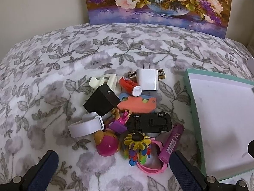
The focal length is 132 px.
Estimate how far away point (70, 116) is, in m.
0.259
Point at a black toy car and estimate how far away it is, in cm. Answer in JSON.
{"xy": [149, 122], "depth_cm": 21.2}
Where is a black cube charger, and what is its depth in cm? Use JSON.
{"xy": [101, 100], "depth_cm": 21.1}
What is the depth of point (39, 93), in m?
0.300
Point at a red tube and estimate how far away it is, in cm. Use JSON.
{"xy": [130, 86], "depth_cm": 22.9}
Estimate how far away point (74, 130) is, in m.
0.197
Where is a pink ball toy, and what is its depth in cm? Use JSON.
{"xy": [107, 145], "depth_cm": 19.0}
